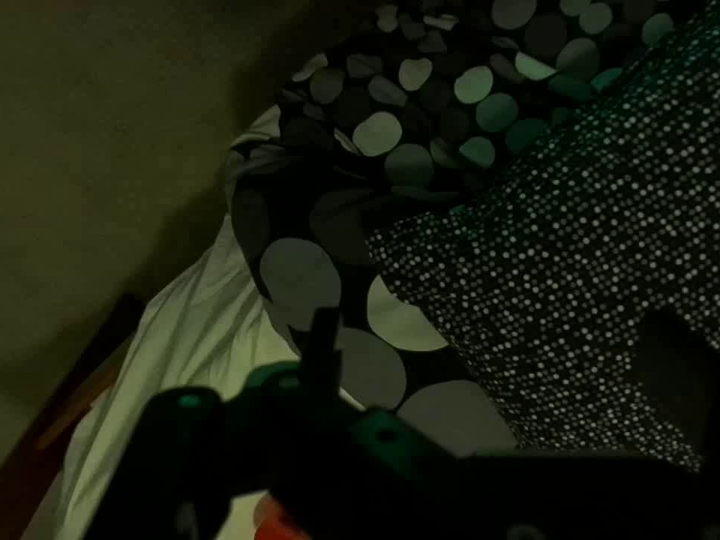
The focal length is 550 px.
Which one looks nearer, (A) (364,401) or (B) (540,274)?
(B) (540,274)

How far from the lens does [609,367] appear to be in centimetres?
41.7

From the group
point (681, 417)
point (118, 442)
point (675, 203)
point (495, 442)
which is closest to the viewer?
point (681, 417)

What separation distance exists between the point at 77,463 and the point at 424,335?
1.930 feet

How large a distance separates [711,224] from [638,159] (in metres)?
0.07

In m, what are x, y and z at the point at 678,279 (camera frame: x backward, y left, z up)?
(-0.400, -0.237, -0.007)

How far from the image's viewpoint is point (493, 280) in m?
0.42

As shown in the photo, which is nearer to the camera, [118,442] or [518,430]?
[518,430]

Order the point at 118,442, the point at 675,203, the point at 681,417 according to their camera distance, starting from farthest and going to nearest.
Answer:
the point at 118,442 > the point at 675,203 > the point at 681,417

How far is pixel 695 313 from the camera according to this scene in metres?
0.41

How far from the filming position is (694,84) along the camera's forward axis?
0.40 meters

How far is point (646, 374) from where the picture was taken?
0.493 ft

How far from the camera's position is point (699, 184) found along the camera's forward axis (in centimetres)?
39.2

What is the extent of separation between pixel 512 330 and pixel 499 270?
49 millimetres

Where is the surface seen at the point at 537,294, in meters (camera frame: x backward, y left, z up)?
(-0.412, -0.135, -0.019)

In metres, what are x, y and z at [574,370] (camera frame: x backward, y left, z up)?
(-0.421, -0.167, -0.079)

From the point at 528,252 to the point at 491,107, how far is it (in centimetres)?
21.3

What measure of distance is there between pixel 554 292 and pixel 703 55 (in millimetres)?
211

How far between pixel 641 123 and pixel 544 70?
0.17 meters

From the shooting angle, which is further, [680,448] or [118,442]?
[118,442]

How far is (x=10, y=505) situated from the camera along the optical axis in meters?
0.81

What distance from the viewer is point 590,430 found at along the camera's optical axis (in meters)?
0.45

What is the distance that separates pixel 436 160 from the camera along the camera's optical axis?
566 mm
